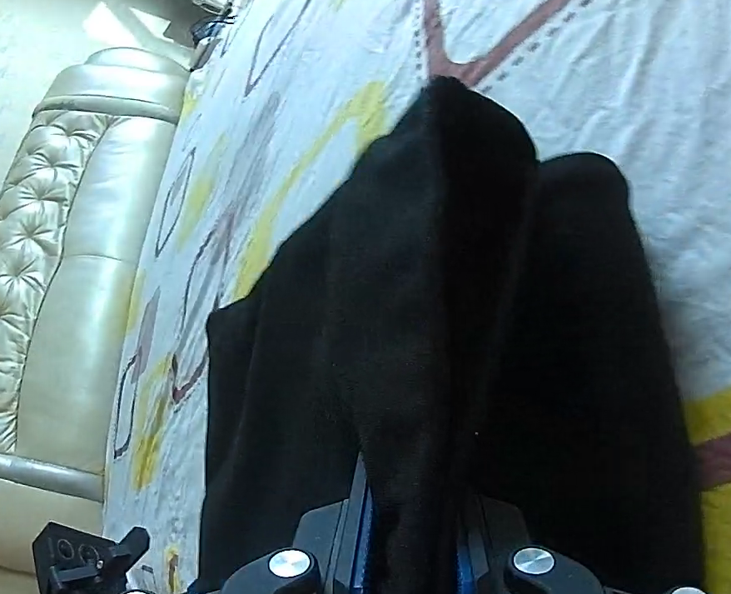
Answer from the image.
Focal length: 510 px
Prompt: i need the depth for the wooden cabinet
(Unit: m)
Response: wooden cabinet not found

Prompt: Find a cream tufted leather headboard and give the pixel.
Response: [42, 297]

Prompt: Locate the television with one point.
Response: no television in view

